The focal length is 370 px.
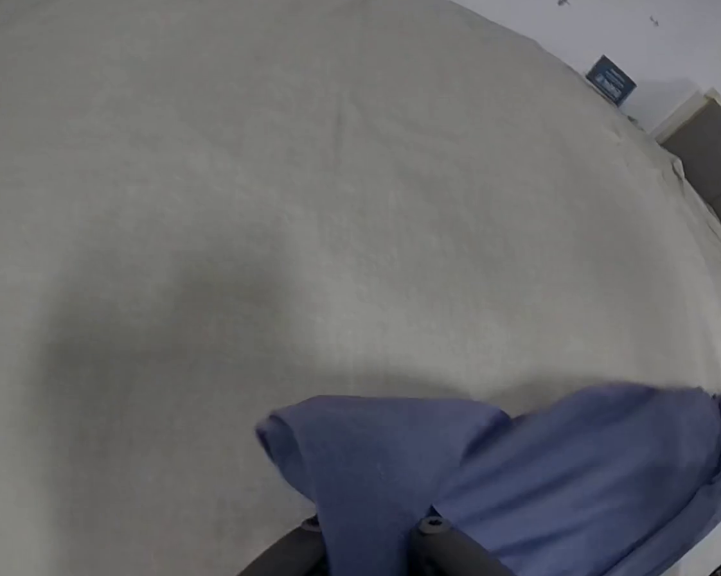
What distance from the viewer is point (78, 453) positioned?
0.325ft

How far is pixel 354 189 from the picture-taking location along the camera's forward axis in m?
0.209

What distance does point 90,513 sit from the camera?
0.090 metres

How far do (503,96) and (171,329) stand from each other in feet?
1.454

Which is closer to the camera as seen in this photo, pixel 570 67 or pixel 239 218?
pixel 239 218

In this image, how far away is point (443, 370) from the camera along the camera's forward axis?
0.565ft

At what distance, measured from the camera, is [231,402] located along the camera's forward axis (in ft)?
0.429

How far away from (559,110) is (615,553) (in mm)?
581

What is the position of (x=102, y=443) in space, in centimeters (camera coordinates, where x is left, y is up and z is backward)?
(9.7, -5.3, -10.5)

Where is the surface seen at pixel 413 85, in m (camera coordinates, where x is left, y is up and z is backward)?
(-0.046, 0.192, -0.308)

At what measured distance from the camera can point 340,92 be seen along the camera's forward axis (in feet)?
0.841

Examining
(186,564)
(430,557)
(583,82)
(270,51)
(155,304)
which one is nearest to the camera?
(430,557)

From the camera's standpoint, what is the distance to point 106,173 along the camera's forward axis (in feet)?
0.519

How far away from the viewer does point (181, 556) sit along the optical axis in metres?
0.095

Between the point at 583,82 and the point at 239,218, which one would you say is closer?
the point at 239,218

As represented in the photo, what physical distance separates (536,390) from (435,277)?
90 millimetres

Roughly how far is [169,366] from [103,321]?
0.036 meters

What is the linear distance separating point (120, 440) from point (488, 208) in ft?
0.849

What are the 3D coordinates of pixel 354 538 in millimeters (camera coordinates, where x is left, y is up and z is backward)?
(2, -62, -75)

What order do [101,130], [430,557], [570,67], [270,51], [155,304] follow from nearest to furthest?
1. [430,557]
2. [155,304]
3. [101,130]
4. [270,51]
5. [570,67]

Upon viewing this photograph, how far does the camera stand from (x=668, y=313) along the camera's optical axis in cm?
33.2

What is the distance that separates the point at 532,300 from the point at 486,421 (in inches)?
4.13

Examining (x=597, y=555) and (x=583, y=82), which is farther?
(x=583, y=82)
